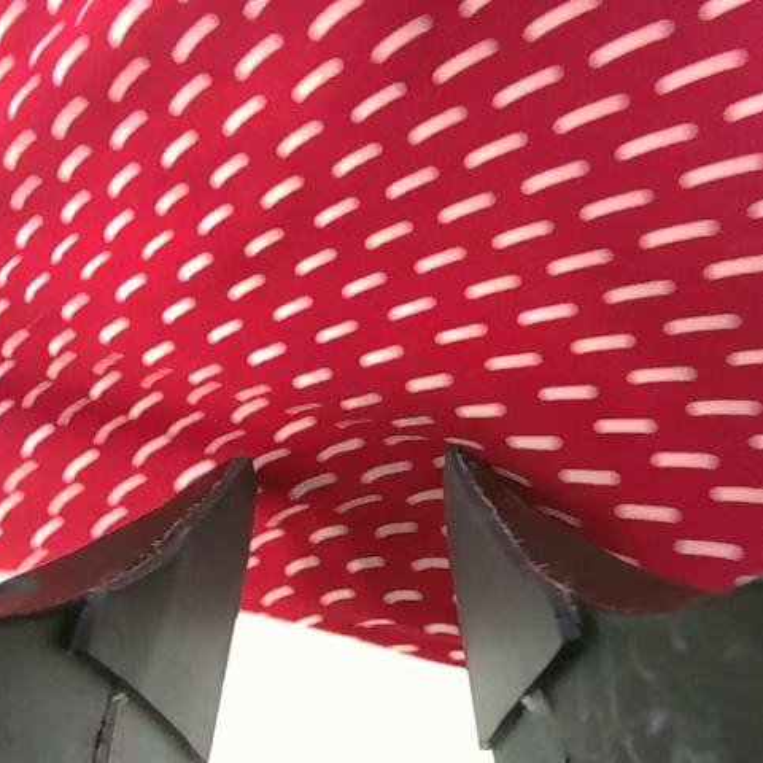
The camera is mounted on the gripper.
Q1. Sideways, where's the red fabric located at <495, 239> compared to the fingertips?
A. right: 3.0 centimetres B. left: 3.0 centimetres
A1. A.

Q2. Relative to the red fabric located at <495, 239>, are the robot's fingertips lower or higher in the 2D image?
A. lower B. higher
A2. A.

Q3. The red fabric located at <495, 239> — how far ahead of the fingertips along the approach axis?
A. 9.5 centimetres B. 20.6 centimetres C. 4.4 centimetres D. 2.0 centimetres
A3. D.

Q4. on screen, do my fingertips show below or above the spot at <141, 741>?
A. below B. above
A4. B.

